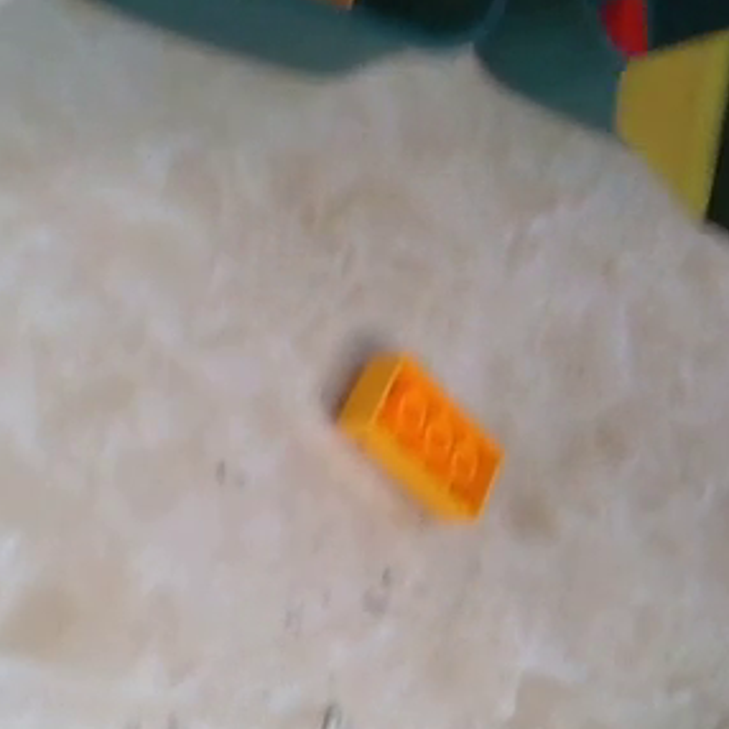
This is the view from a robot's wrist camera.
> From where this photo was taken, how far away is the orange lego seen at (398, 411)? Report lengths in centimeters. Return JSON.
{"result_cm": 35.6}
